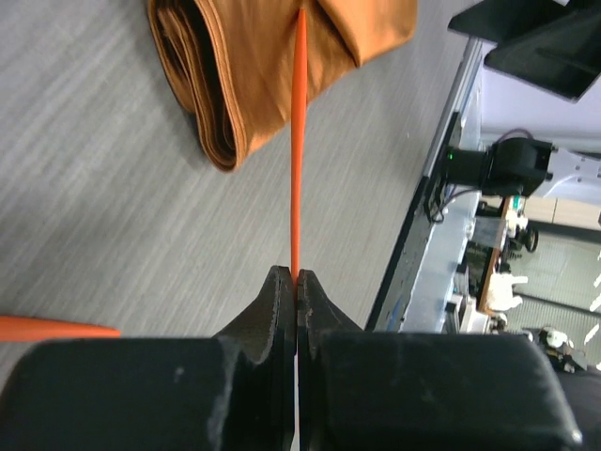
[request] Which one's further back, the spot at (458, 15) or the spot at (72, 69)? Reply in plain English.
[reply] Farther: the spot at (458, 15)
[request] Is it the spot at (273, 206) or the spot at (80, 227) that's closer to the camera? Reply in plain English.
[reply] The spot at (80, 227) is nearer the lens.
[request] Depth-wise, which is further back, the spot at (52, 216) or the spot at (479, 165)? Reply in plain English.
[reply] The spot at (479, 165).
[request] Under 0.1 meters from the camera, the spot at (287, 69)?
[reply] Nope
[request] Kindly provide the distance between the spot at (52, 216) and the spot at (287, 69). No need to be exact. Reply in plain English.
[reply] My estimate is 0.14 meters.
